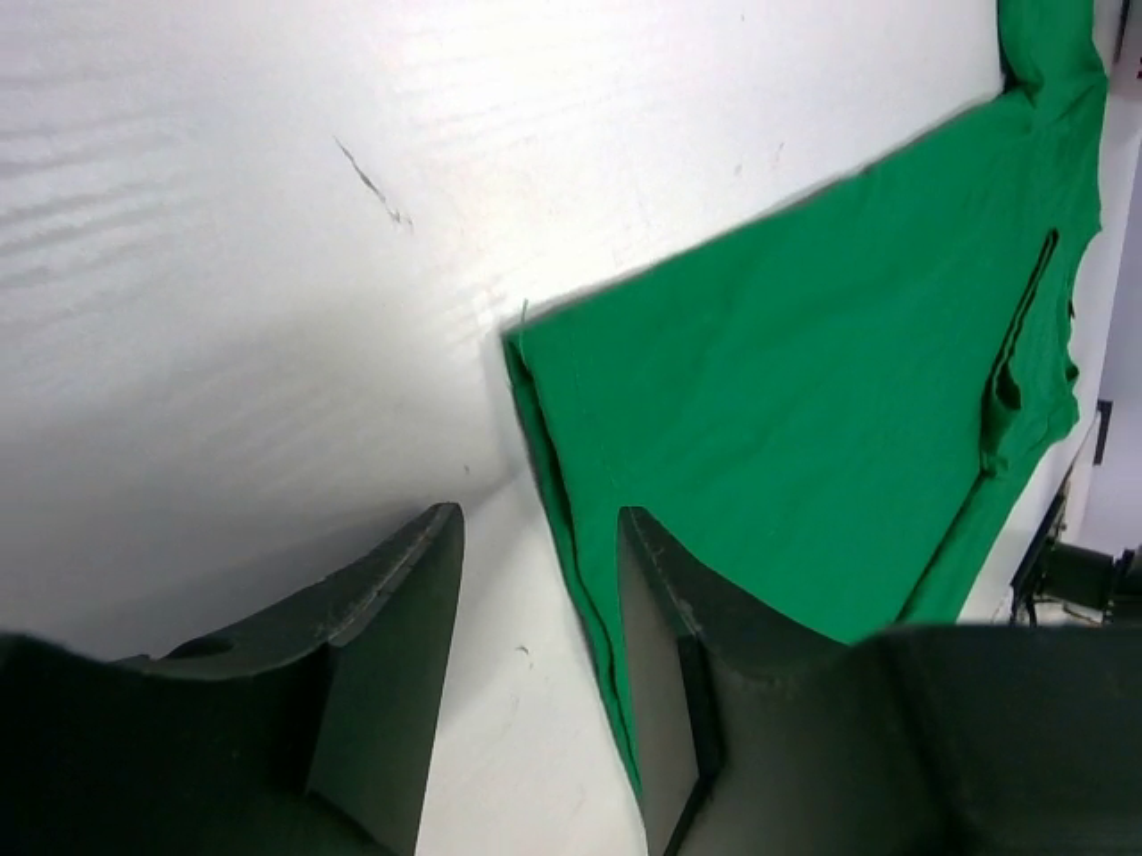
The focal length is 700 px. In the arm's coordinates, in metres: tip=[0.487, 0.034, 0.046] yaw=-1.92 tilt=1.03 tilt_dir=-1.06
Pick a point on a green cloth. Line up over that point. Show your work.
Green cloth: pixel (830, 393)
Spot straight below the gripper: (494, 506)
Error right in the picture ≈ 0.172 m
Error up in the picture ≈ 0.014 m
Picture right, in the arm's axes = (cos(yaw), sin(yaw)) = (cos(-1.92), sin(-1.92)) = (-0.342, -0.940)
Picture up, in the arm's axes = (-sin(yaw), cos(yaw)) = (0.940, -0.342)
Move = error right × picture right + error up × picture up = 0.172 × (-0.342, -0.940) + 0.014 × (0.940, -0.342) = (-0.046, -0.166) m
Goal = tip + move = (0.487, 0.034) + (-0.046, -0.166) = (0.441, -0.132) m
Distance to move = √((-0.046)² + (-0.166)²) = 0.172 m
Lined up before moving (within 0.02 m)? 0.172 ≥ 0.02, so no
